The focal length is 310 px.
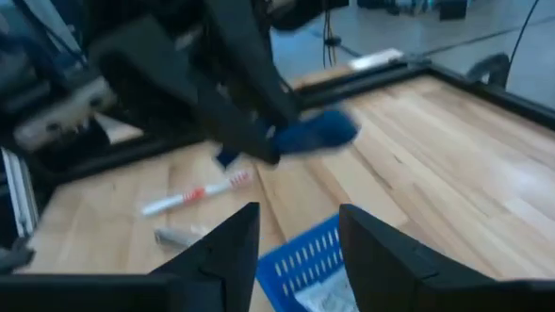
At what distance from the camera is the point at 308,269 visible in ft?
0.910

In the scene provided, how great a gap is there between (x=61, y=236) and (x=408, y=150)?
495mm

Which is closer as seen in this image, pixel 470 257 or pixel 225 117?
pixel 225 117

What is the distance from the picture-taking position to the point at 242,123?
118 mm

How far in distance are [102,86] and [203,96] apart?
5.6cm

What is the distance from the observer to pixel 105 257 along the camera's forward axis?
36.4 centimetres

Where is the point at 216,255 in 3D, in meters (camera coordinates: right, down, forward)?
(-0.013, 0.021, 0.065)

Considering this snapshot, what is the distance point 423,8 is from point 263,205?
455.3 centimetres

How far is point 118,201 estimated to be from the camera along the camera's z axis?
0.454m

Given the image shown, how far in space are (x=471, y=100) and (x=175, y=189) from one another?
0.496 metres

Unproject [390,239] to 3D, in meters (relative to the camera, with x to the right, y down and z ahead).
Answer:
(0.028, 0.021, 0.076)

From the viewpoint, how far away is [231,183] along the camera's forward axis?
0.436 metres

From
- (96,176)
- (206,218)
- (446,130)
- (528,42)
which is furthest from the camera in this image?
(528,42)

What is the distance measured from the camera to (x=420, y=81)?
0.593 metres

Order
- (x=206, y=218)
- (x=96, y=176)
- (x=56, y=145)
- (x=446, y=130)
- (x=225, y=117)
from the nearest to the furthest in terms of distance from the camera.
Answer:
(x=225, y=117), (x=56, y=145), (x=206, y=218), (x=446, y=130), (x=96, y=176)

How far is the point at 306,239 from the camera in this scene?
26.9 centimetres

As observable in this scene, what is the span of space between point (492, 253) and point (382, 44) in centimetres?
332.9

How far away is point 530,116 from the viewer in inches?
16.85

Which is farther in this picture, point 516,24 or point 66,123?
point 516,24

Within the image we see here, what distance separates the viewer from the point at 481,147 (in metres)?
0.403

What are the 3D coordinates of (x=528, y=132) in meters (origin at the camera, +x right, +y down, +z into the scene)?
(0.339, -0.032, 0.411)

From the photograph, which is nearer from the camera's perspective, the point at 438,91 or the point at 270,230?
the point at 270,230

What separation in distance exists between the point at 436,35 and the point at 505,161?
3352 mm
